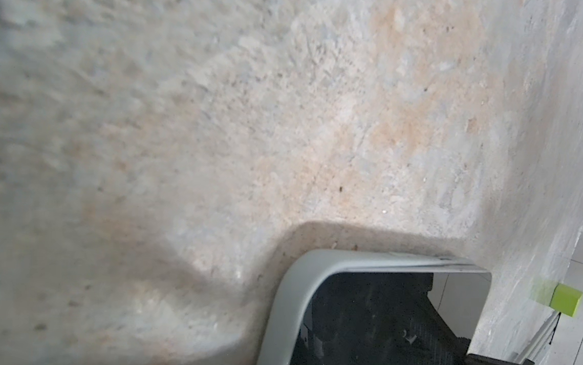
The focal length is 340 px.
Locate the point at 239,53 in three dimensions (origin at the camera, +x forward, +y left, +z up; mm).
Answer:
(72, 11, 25)

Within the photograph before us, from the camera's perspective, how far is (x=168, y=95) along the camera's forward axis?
6.4cm

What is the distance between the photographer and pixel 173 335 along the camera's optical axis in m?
0.076

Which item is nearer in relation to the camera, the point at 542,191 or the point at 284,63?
the point at 284,63

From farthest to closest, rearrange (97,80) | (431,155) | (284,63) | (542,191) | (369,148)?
(542,191) > (431,155) > (369,148) > (284,63) > (97,80)

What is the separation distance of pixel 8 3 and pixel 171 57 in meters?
0.023

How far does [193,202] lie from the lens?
0.238ft

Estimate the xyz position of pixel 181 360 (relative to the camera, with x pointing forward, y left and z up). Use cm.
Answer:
(7.9, 2.6, -3.9)

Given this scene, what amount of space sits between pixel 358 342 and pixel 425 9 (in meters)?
0.105

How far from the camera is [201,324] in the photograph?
81 mm

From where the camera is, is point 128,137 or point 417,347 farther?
point 417,347

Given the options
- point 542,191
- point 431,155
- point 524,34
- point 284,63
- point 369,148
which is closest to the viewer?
point 284,63

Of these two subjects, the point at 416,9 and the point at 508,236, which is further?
the point at 508,236

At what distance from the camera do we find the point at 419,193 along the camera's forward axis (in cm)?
14.2

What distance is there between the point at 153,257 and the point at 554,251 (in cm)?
50.9

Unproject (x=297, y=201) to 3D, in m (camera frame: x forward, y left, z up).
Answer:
(0.094, -0.001, -0.005)

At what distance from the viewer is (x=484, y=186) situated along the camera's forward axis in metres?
0.193

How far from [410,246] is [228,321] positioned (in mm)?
92

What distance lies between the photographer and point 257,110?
3.09 inches

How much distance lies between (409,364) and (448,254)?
60 mm

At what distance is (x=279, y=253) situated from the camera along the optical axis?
0.094m

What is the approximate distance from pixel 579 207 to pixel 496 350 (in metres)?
0.283

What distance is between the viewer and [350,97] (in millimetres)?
99
